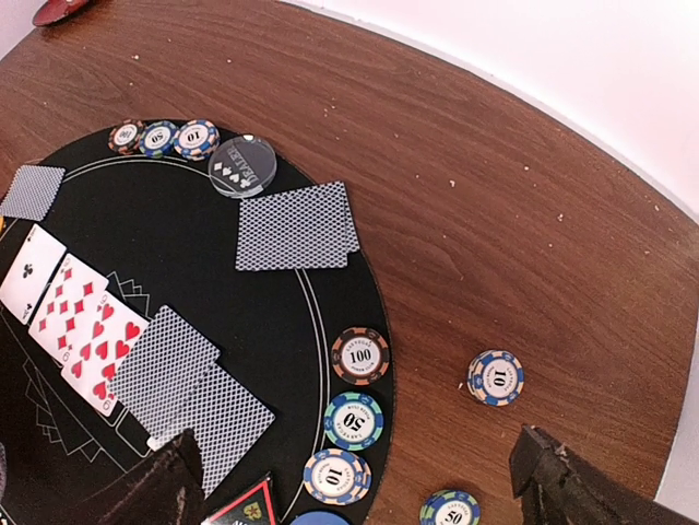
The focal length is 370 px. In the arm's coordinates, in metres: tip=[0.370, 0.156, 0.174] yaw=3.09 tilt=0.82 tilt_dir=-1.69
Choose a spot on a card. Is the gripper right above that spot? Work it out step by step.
Card: pixel (61, 325)
Spot straight below the gripper: (345, 430)
Gap right in the image ≈ -0.242 m
Gap up in the image ≈ 0.063 m
Image right, in the arm's axes = (cos(yaw), sin(yaw)) = (cos(3.09), sin(3.09)) = (-0.999, 0.052)
Image up, in the arm's axes = (-sin(yaw), cos(yaw)) = (-0.052, -0.999)
Move = gap right × image right + gap up × image up = -0.242 × (-0.999, 0.052) + 0.063 × (-0.052, -0.999) = (0.238, -0.076) m
Goal = tip + move = (0.370, 0.156) + (0.238, -0.076) = (0.608, 0.080) m
Length of the move = √(0.238² + (-0.076)²) = 0.250 m
Lined up (within 0.02 m)? 0.250 ≥ 0.02, so no
